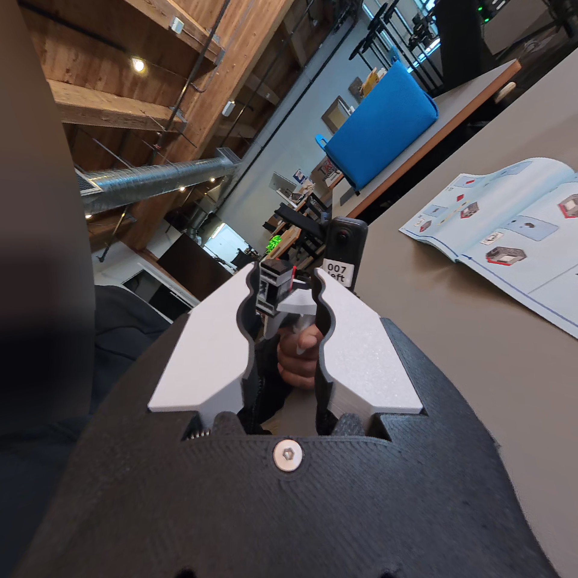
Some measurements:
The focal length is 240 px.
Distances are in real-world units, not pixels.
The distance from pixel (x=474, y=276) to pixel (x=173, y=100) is 5.388 m.
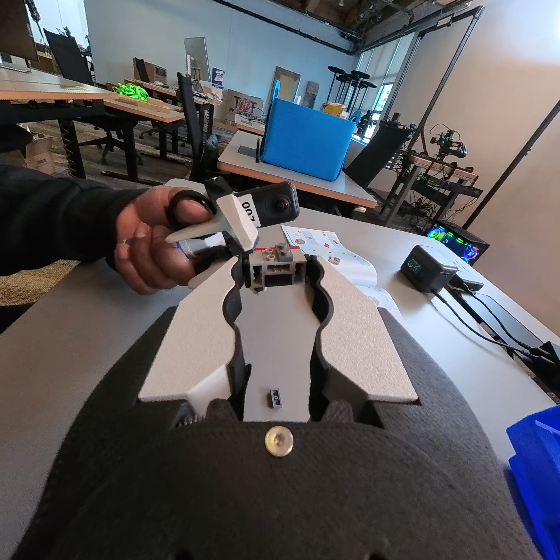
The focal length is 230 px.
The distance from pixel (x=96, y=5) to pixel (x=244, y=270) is 7.286 m.
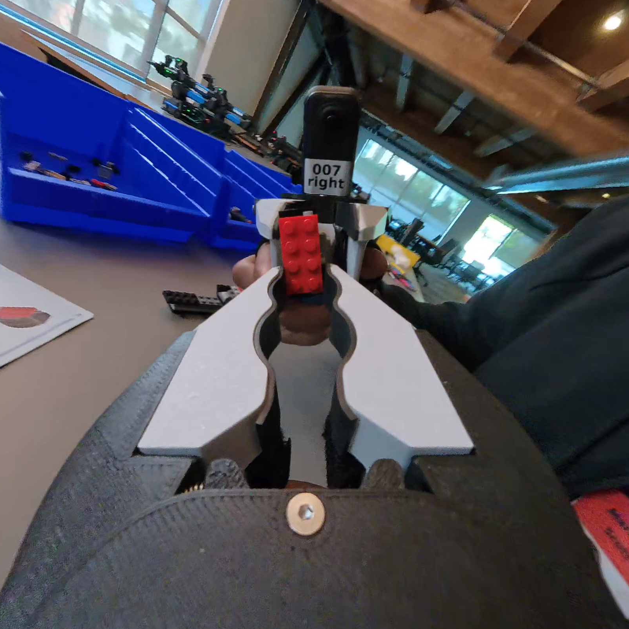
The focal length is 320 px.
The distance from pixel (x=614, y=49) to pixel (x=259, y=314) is 5.131 m.
